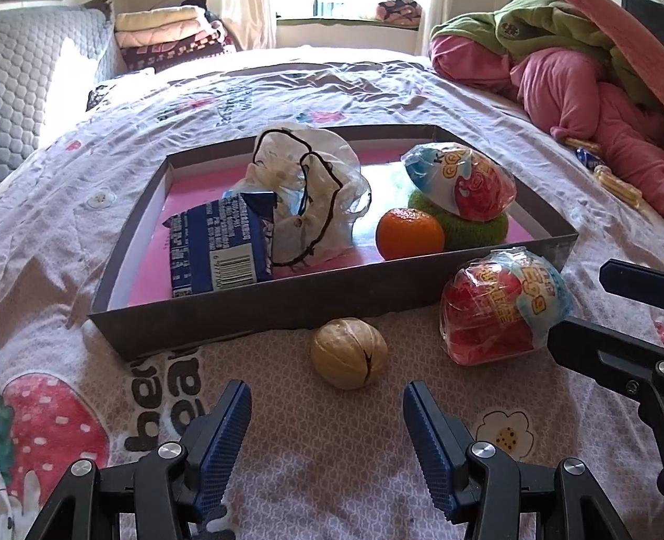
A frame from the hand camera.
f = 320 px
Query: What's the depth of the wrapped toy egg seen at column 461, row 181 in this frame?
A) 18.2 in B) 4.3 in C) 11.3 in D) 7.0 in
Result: D) 7.0 in
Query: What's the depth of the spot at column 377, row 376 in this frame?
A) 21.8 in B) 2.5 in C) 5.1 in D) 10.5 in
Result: C) 5.1 in
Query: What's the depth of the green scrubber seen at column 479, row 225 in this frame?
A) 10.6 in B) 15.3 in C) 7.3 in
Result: C) 7.3 in
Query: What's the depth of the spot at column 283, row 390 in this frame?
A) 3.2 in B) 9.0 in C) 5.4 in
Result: C) 5.4 in
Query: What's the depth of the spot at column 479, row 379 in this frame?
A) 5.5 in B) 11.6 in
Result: A) 5.5 in
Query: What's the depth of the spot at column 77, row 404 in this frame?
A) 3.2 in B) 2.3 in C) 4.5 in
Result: C) 4.5 in
